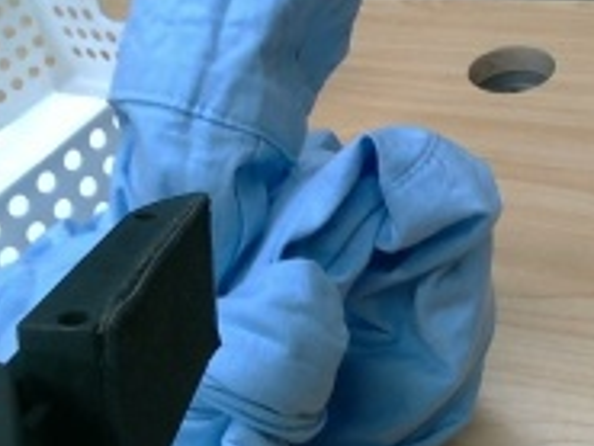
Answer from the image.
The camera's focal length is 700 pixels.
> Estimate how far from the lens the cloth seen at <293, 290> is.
6.1 in
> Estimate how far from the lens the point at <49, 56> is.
19.9 in
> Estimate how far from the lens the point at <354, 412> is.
8.2 in
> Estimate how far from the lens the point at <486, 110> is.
14.6 in
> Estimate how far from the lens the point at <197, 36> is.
6.0 in
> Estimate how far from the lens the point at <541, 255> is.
11.4 in
